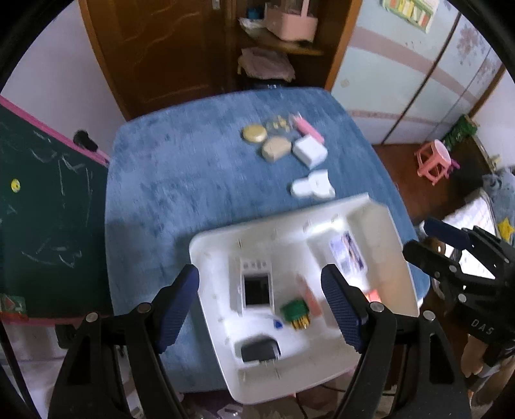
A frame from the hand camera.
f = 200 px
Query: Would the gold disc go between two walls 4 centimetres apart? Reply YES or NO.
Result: NO
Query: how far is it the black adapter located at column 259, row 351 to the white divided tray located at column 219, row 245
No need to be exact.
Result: about 18 centimetres
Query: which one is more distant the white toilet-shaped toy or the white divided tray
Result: the white toilet-shaped toy
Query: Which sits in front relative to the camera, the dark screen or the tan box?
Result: the dark screen
